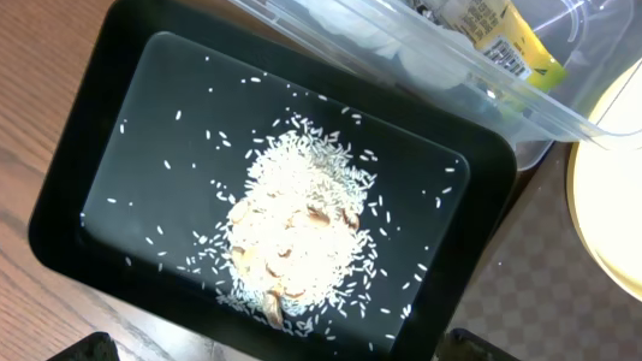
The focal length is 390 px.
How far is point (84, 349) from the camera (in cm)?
8.1
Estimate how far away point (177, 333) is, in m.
0.293
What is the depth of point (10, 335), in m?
0.298
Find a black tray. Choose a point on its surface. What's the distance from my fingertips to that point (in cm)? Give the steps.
Where the fingertips would meet: at (270, 352), depth ≈ 9.5 cm
Black tray: at (177, 64), depth ≈ 27.8 cm
Ahead = object depth − fingertip depth = 27.8 − 9.5 = 18.3 cm
Right of the fingertips ≈ -6.9 cm
Down from the fingertips ≈ -14.0 cm
Straight-line distance = √(ahead² + right² + down²) = √(18.3² + (-6.9)² + (-14.0)²) = 24.1 cm
